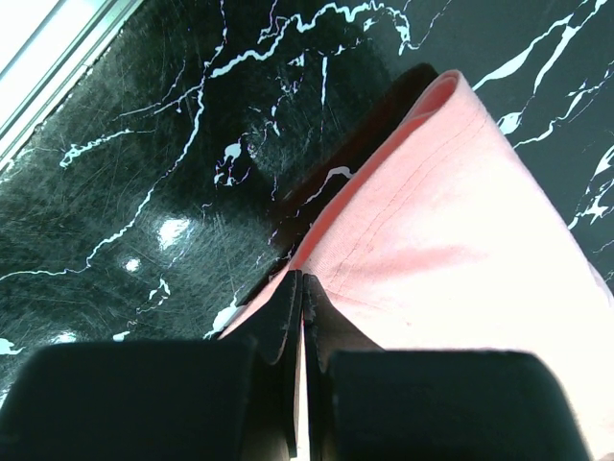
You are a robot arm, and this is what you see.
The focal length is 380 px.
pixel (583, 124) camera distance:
197 mm.
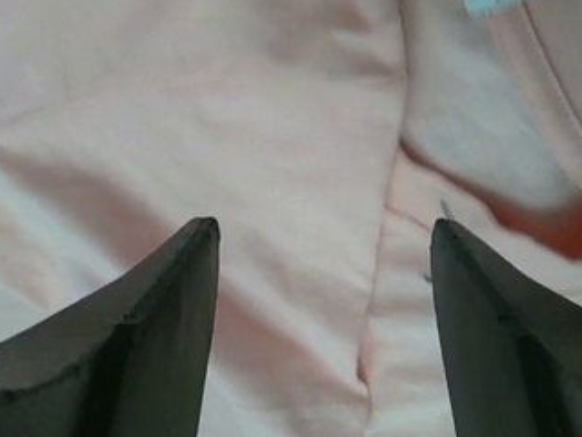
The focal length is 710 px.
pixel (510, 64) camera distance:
181 mm.
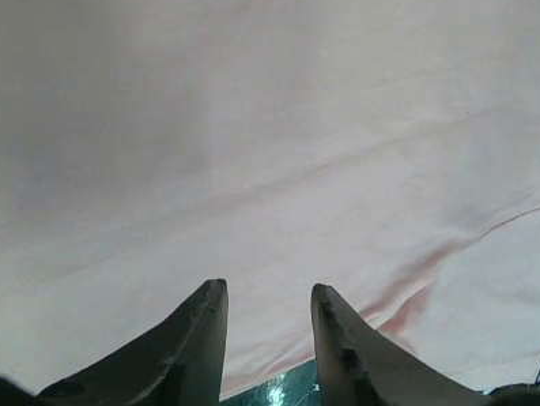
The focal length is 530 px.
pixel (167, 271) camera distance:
205 mm.
